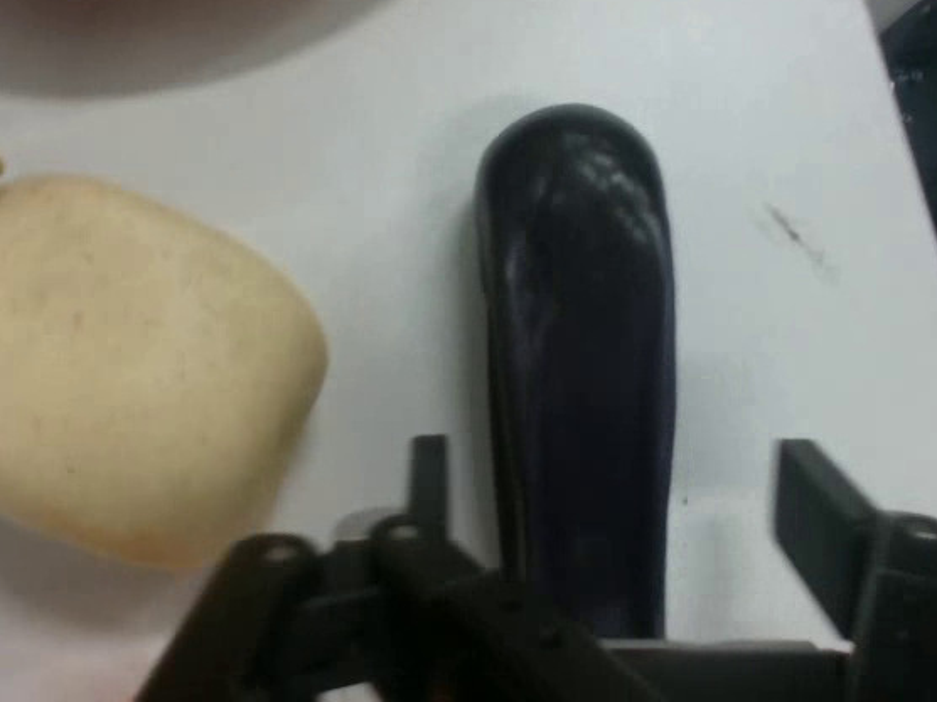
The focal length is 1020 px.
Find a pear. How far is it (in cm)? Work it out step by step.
Location: (100, 367)
Opposite edges: (26, 526), (149, 199)
Apparent size = √((149 - 26)² + (526 - 199)²) = 349 px
True size ≈ 6.3 cm
Depth = focal length × true size / apparent size = 1020 × 6.3 / 349 = 18.4 cm
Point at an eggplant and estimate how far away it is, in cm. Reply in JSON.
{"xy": [580, 382], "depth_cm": 21.1}
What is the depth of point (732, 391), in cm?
23.4
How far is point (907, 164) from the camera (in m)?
0.242
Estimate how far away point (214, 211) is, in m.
0.241
